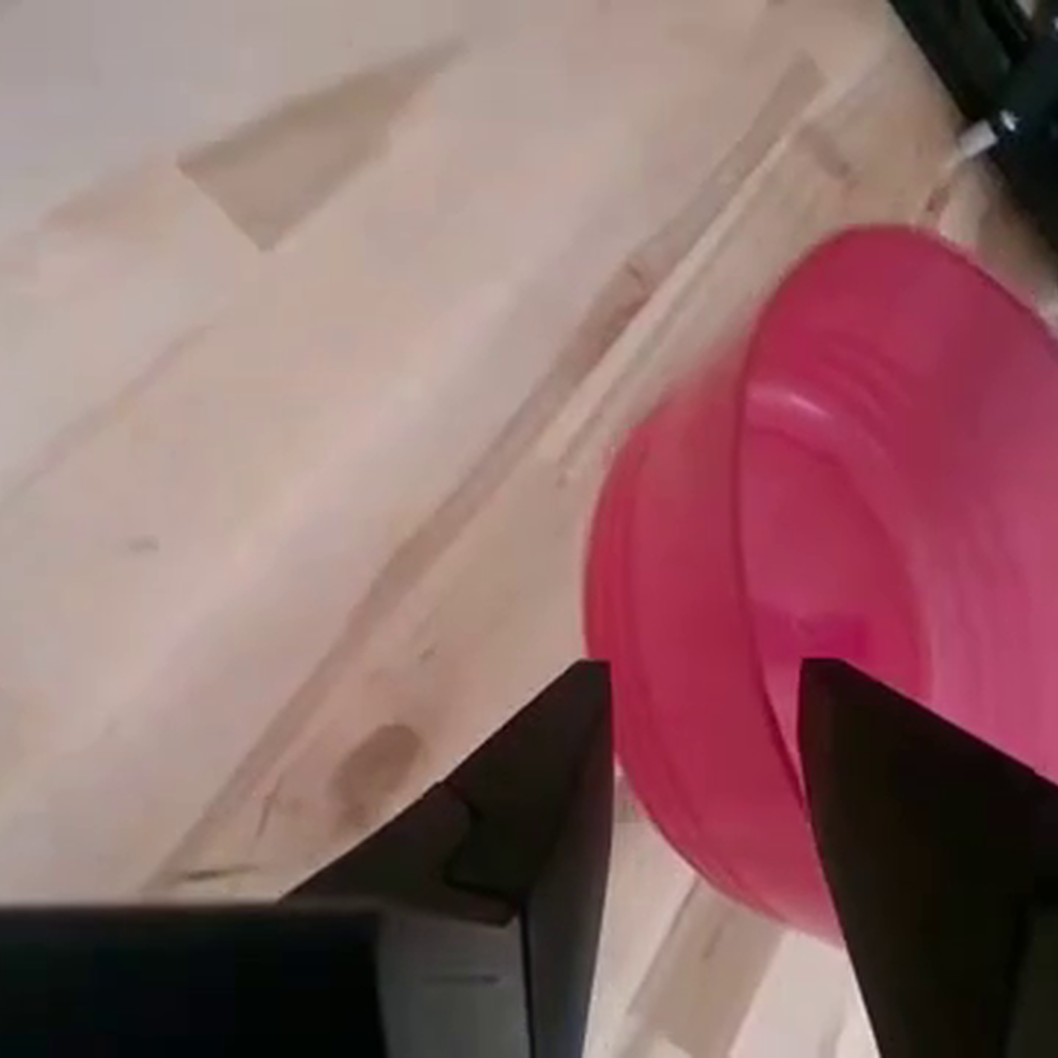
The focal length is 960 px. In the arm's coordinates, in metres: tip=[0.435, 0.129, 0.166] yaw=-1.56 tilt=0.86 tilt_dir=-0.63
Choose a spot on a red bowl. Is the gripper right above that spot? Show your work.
Red bowl: pixel (868, 504)
Where the gripper would land: (283, 774)
Error right in the image ≈ 0.067 m
Error up in the image ≈ 0.046 m
Image right, in the arm's axes = (cos(yaw), sin(yaw)) = (cos(-1.56), sin(-1.56)) = (0.011, -1.000)
Image up, in the arm's axes = (-sin(yaw), cos(yaw)) = (1.000, 0.011)
Move = error right × image right + error up × image up = 0.067 × (0.011, -1.000) + 0.046 × (1.000, 0.011) = (0.047, -0.066) m
Target = tip + move = (0.435, 0.129) + (0.047, -0.066) = (0.482, 0.063) m
Length of the move = √(0.047² + (-0.066)²) = 0.081 m
Lined up (within 0.02 m)? 0.081 ≥ 0.02, so no
